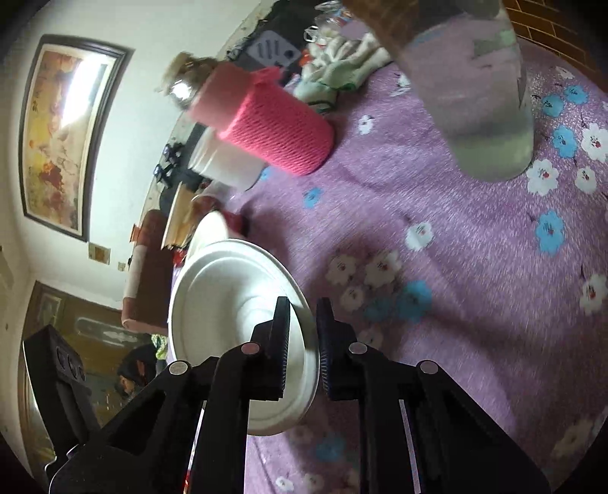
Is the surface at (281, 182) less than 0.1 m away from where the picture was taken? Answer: No
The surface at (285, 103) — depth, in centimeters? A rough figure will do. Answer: 21 cm
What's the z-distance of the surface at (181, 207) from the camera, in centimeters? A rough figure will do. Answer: 41 cm
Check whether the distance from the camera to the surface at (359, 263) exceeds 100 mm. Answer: Yes
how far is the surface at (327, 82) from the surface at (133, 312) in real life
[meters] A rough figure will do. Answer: 1.51 m
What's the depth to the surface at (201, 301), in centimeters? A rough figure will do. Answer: 18 cm
